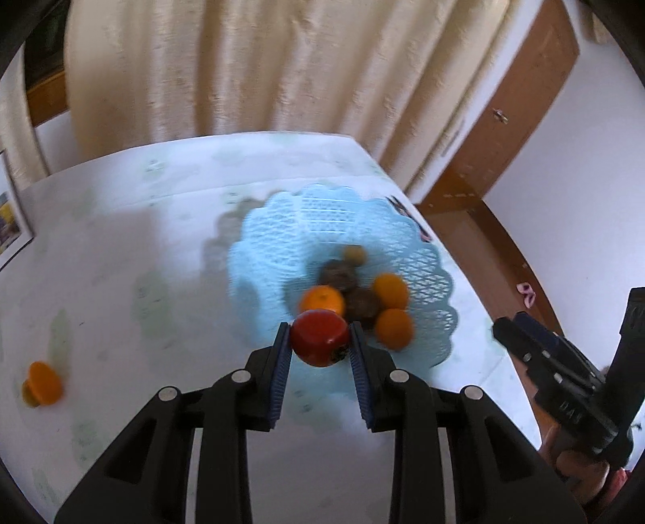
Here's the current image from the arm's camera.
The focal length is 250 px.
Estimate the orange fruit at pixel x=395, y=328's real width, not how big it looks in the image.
Roughly 35 mm

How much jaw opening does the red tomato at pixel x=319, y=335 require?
Roughly 28 mm

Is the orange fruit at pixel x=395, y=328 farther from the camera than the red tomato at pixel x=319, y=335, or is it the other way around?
The orange fruit

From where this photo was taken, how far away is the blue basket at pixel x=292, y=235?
Roughly 255 mm

